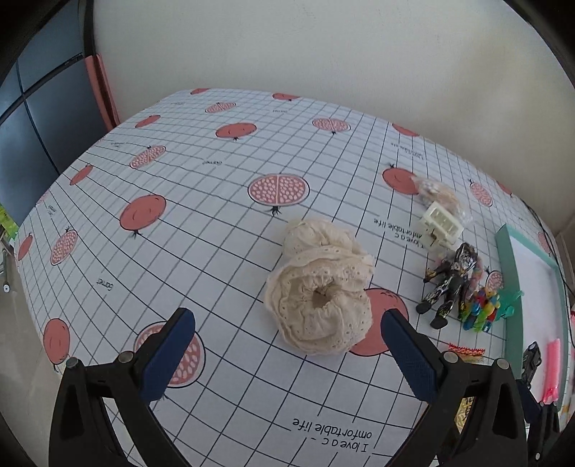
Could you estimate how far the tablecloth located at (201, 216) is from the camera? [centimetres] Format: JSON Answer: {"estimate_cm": 23.4}
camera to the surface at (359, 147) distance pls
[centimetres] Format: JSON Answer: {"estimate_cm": 32.2}
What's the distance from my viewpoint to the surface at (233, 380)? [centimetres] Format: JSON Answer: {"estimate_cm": 14.5}
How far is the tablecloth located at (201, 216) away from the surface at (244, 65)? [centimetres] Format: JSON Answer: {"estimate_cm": 54.6}
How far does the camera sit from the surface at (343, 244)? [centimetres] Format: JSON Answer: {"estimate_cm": 17.2}
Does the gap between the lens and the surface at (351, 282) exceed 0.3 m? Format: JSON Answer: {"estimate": false}
